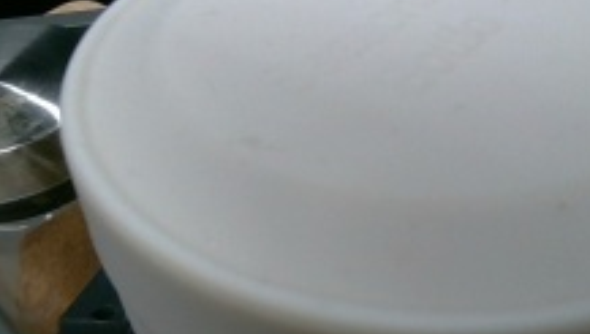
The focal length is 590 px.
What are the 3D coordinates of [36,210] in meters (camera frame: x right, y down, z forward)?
(-0.057, 0.010, 0.132)

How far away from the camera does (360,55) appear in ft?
0.196

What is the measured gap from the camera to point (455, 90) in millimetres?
56

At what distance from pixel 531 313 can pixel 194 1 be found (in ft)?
0.154

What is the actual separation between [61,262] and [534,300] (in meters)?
0.127

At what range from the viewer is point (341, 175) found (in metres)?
0.049

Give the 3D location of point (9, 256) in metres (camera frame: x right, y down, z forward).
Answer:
(-0.067, 0.021, 0.140)

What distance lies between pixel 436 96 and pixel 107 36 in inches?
1.32

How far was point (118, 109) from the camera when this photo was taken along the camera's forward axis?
0.054 meters

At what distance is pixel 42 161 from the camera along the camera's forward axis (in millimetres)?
126

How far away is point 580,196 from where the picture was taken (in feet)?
0.154

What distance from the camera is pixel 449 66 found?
58 millimetres

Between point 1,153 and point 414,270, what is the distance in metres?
0.105

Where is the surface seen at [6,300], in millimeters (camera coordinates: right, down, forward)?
(-75, 35, 153)

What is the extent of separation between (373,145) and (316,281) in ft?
0.047

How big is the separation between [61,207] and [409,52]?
101 millimetres

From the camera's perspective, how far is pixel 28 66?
14.1 cm

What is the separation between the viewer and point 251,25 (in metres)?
0.063
